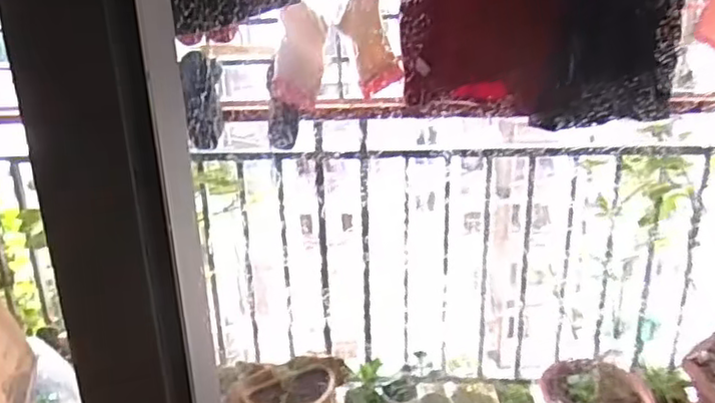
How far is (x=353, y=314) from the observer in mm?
2100

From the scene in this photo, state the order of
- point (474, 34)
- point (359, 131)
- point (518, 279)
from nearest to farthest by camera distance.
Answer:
point (474, 34) < point (359, 131) < point (518, 279)

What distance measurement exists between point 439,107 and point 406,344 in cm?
82.3

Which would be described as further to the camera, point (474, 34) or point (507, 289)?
point (507, 289)

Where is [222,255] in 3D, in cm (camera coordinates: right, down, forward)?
(-46.4, 18.0, 213.8)

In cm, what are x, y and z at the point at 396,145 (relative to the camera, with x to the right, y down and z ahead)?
(11.6, -17.3, 191.4)

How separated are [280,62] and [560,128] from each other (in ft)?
2.805

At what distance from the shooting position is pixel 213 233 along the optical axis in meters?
2.121

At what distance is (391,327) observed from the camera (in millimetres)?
2139

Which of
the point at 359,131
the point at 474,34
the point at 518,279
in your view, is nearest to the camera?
the point at 474,34

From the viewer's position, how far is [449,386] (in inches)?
83.66

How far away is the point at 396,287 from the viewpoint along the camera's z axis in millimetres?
2123

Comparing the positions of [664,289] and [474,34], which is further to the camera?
[664,289]

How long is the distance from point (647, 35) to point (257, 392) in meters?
1.570

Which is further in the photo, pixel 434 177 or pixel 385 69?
pixel 434 177

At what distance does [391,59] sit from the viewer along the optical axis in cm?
176.3

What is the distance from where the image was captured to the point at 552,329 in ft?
6.755

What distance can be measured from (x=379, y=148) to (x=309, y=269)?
465 mm

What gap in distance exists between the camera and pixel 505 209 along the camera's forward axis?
78.25 inches

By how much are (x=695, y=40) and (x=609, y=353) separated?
3.186 feet

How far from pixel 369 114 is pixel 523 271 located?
0.719 metres

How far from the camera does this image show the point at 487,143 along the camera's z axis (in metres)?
1.953

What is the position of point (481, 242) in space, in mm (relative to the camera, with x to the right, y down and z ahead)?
(397, 127, 2050)
